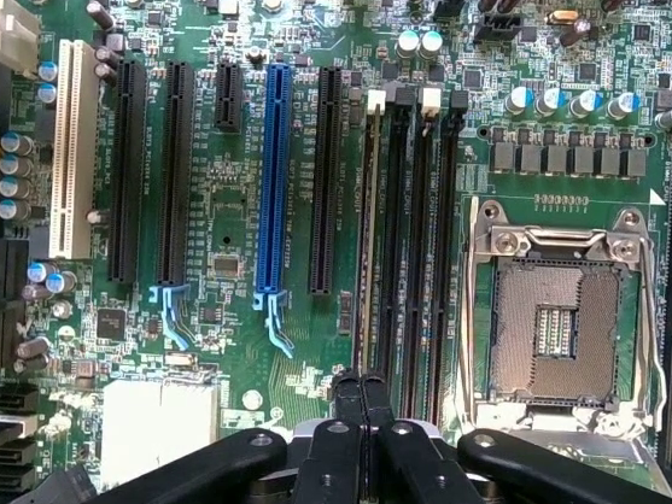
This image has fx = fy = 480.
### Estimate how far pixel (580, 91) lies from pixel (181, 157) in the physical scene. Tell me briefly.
They're about 0.163 m apart.

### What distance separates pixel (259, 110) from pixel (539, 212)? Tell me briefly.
I'd say 0.121 m.

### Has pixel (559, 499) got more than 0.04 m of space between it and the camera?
yes

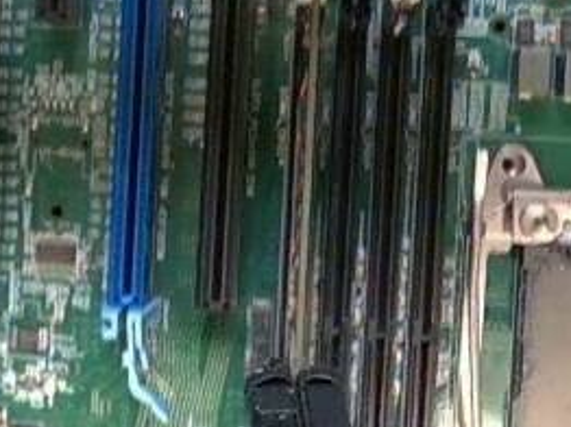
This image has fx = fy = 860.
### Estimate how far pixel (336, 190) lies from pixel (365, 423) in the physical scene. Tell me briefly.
They're about 0.054 m apart.

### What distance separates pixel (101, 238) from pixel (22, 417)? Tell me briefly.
I'd say 0.047 m.

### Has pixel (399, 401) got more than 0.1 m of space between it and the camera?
yes

